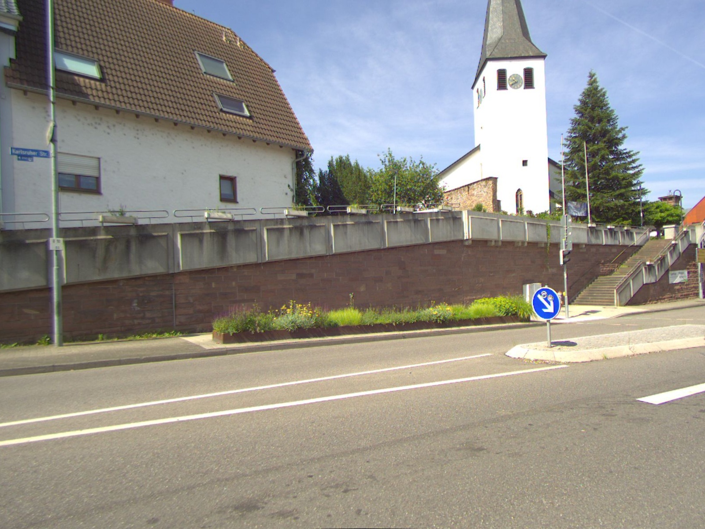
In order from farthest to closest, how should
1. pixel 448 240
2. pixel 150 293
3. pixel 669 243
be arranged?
pixel 669 243, pixel 448 240, pixel 150 293

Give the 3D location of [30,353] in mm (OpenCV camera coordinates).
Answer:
(-6110, 1625, 8464)

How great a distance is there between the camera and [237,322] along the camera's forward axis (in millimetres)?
10242

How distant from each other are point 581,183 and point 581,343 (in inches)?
1406

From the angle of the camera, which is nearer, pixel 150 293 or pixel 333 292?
pixel 150 293

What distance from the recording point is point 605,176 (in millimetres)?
37386

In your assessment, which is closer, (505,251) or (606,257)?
(505,251)

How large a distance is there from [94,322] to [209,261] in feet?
9.99

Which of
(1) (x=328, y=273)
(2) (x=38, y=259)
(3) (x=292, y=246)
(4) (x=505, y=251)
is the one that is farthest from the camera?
(4) (x=505, y=251)

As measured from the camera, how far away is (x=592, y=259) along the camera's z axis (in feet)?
93.6

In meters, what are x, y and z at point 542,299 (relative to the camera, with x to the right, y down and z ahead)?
(3.72, 0.66, 8.34)

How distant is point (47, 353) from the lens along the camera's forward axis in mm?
8341

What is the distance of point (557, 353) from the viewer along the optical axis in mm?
7705

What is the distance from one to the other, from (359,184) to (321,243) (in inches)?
395

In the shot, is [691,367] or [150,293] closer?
[691,367]

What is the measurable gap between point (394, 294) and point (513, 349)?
8.68 m

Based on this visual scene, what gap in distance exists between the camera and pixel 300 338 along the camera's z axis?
34.9 ft

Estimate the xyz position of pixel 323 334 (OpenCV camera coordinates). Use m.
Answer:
(-0.74, 1.77, 11.35)

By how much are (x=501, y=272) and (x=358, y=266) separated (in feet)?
31.4

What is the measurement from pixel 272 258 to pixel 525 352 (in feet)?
26.5

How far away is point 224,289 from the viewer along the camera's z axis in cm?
1250

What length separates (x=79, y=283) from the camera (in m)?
10.3

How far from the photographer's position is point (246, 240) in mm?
12780
